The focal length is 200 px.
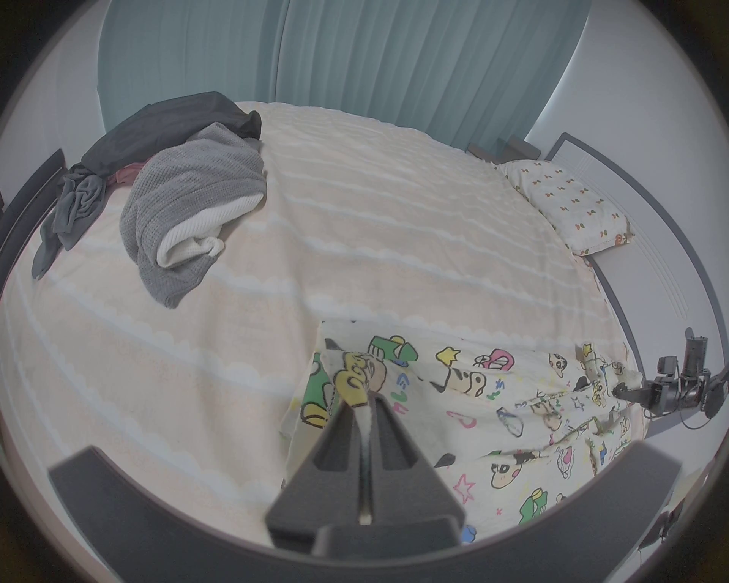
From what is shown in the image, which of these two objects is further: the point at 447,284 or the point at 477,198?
the point at 477,198

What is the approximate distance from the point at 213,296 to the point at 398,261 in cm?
18.7

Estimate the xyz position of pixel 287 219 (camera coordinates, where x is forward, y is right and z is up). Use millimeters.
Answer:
(206, -84, 81)

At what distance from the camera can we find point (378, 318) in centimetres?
16.9

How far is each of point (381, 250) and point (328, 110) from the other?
3.118 ft

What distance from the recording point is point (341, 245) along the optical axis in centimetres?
21.3

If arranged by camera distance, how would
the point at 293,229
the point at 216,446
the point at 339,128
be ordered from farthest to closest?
1. the point at 339,128
2. the point at 293,229
3. the point at 216,446

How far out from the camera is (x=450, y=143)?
111.1 centimetres

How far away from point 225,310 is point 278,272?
0.184 ft

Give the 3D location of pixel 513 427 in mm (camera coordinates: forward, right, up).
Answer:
(113, 119, -107)

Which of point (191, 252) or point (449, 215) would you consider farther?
point (449, 215)

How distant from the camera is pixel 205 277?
15.4 centimetres

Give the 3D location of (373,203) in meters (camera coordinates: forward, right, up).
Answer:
(0.279, 0.015, 0.131)

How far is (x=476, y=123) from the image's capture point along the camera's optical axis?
97.0 cm

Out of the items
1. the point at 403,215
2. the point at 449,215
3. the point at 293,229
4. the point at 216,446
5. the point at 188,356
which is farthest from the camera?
the point at 449,215

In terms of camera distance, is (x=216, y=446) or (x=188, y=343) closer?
(x=216, y=446)

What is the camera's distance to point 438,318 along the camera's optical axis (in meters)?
0.187

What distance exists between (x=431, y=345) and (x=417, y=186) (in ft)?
1.090

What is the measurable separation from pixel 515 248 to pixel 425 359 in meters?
0.357

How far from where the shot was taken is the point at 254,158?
203 millimetres

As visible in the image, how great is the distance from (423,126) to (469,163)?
1.993 ft

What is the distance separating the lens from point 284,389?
12.3 cm

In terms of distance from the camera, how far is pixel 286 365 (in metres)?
0.132
